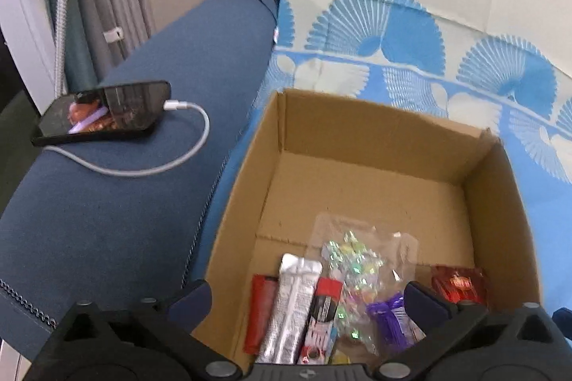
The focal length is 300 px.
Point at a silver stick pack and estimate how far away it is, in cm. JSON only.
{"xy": [287, 307], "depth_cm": 27.0}
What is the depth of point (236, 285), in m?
0.27
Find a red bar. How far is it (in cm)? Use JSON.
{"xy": [259, 311], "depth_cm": 27.4}
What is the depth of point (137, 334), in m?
0.08
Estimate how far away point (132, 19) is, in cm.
60.3
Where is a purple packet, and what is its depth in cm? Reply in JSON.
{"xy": [387, 318], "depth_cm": 25.7}
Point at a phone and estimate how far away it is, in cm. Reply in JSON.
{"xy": [103, 112], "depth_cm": 23.1}
